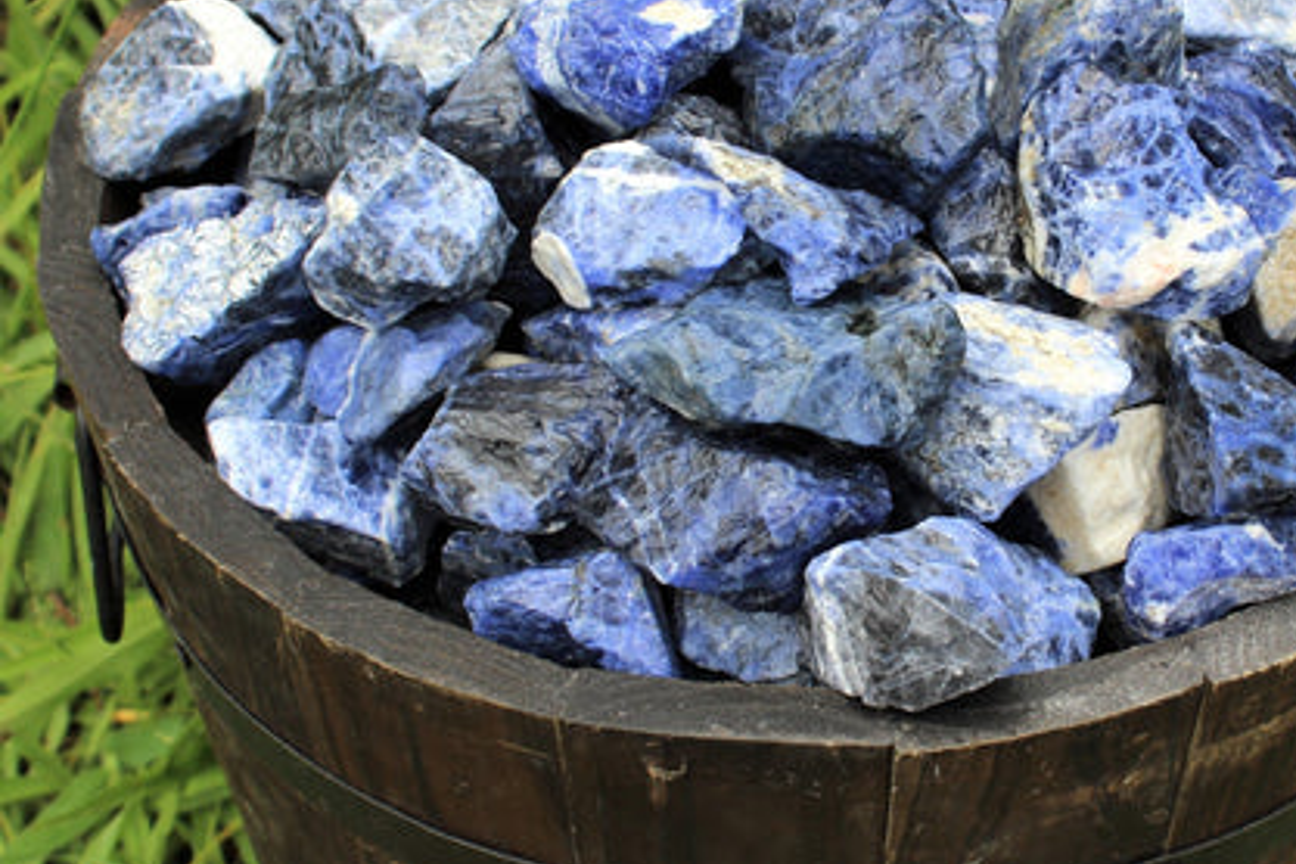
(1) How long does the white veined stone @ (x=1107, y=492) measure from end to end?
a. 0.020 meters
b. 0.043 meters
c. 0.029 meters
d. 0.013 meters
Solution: b
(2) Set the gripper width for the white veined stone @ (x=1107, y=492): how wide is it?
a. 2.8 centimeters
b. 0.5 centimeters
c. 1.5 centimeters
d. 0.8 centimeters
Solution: a
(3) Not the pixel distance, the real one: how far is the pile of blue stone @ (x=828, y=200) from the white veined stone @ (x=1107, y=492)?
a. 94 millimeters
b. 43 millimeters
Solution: a
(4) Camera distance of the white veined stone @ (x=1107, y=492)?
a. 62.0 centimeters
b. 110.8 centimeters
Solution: a
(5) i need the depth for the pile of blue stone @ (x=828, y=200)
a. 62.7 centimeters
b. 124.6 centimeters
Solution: a
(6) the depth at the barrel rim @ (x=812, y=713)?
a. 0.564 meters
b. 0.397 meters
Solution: a
